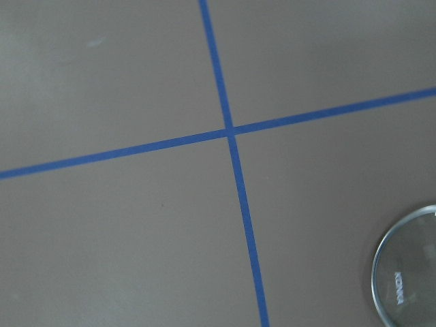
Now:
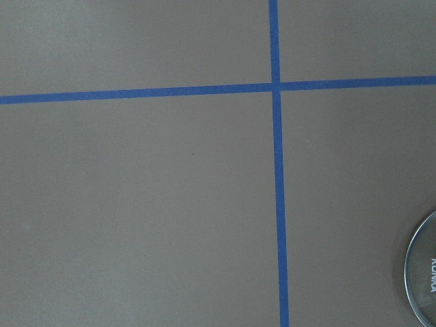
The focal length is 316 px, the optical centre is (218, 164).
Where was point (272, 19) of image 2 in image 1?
[217, 69]
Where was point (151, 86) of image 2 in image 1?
[113, 148]
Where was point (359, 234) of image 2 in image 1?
[327, 257]
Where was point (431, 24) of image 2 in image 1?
[364, 53]
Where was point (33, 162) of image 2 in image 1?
[12, 236]
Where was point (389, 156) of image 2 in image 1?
[344, 181]
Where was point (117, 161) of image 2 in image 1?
[92, 222]
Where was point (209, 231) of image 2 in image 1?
[189, 276]
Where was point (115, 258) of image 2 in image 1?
[105, 314]
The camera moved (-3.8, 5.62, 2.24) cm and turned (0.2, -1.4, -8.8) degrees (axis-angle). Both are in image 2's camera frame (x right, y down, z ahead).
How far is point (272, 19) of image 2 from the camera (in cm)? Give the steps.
Match in image 1: (217, 69)
Lens distortion: small
Corrected for the turn = (217, 69) rotated by (-0.2, 1.4, 8.8) degrees = (239, 72)
Shift in y = 72 − 19 = 53 px
Pixels from centre = 72 − 164 = -92 px
Depth = (focal length × move down − pixels from centre × move ahead) ÷ shift = (316 × 5.62 − (-92) × 2.24) ÷ 53 = (1775.92 − (-206.08)) ÷ 53 = 1982 ÷ 53 = 37.4 cm
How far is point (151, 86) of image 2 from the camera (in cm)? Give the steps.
Match in image 1: (113, 148)
Lens distortion: small
Corrected for the turn = (113, 148) rotated by (-0.2, 1.4, 8.8) degrees = (125, 134)
Shift in y = 134 − 86 = 48 px
Pixels from centre = 134 − 164 = -30 px
Depth = (focal length × move down − pixels from centre × move ahead) ÷ shift = (316 × 5.62 − (-30) × 2.24) ÷ 48 = (1775.92 − (-67.2)) ÷ 48 = 1843.12 ÷ 48 = 38.4 cm
